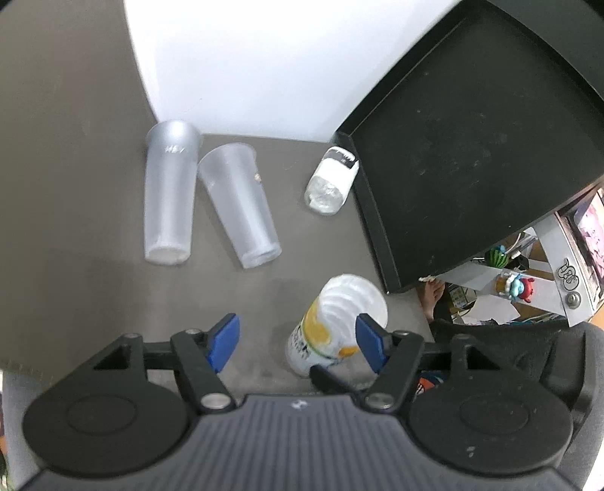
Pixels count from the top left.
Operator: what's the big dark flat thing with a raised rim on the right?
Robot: A black tray
Operator: Quick one: the spot at x=332, y=178 or the surface at x=253, y=345, which is farther out from the camera?
Robot: the spot at x=332, y=178
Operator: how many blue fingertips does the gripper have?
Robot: There are two blue fingertips.
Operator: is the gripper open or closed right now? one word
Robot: Open
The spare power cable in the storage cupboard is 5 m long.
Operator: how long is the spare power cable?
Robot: The spare power cable is 5 m long.
